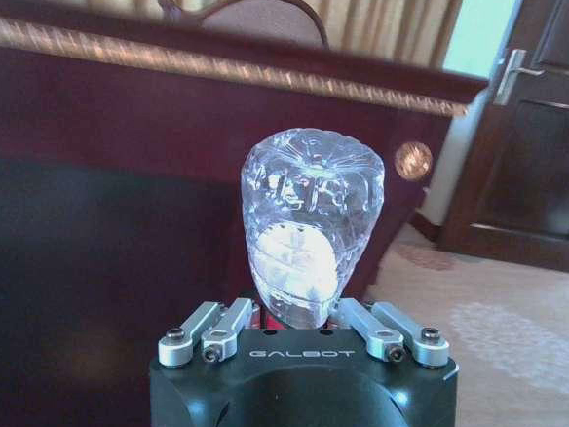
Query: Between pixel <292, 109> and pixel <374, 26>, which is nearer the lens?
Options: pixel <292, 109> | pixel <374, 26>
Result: pixel <292, 109>
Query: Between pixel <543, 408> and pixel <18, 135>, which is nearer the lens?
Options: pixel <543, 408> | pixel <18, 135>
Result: pixel <18, 135>
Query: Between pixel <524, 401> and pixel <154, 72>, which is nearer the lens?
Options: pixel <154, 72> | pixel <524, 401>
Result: pixel <154, 72>
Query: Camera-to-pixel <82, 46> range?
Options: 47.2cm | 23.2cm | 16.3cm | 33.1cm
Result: 33.1cm
